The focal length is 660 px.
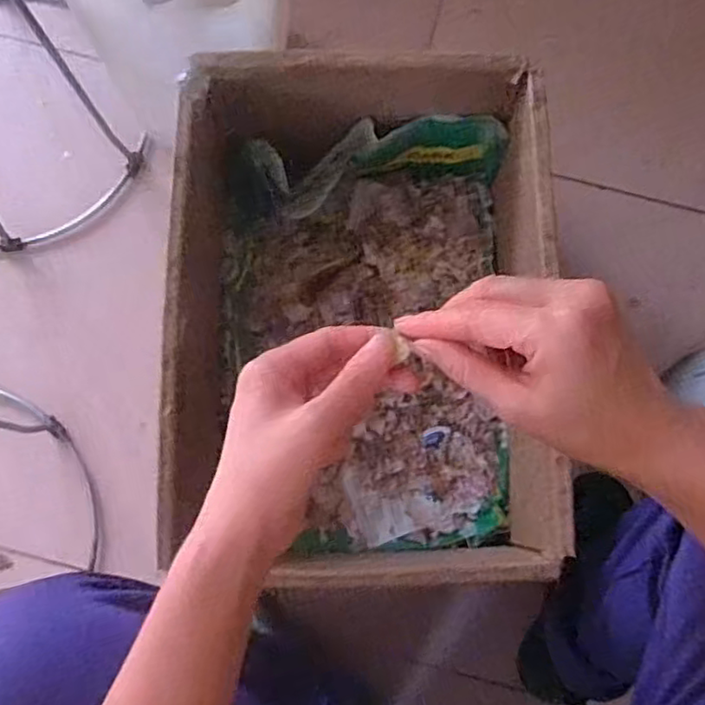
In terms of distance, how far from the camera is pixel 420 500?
71.9 cm

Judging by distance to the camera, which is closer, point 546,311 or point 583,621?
point 546,311

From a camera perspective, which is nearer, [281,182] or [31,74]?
[281,182]

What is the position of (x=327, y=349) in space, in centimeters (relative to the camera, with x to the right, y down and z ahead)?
(-1.2, -0.1, 33.6)

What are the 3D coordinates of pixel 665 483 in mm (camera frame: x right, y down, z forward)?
(139, 58, 287)

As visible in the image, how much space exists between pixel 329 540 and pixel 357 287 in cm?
28.8

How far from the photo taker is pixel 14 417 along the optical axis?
2.320 feet

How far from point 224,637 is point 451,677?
0.514 meters

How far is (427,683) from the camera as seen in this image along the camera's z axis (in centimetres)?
71.5

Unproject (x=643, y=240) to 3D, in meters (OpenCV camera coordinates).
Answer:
(0.359, -0.138, 0.811)

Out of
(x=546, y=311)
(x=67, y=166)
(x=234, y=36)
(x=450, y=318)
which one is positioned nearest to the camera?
(x=546, y=311)

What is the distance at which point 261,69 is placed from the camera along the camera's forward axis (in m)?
0.629

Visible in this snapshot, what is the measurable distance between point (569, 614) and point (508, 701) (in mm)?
179

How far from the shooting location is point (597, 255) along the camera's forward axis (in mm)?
818

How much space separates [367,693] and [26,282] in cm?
62.0

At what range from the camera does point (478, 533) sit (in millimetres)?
696

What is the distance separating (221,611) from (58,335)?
0.608 metres

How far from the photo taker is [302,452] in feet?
0.996

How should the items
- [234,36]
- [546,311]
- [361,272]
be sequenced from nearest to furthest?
[546,311], [234,36], [361,272]

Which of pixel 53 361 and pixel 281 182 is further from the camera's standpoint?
pixel 53 361

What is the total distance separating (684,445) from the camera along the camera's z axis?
0.917 ft

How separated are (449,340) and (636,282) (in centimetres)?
60.4

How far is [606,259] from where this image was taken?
32.19 inches
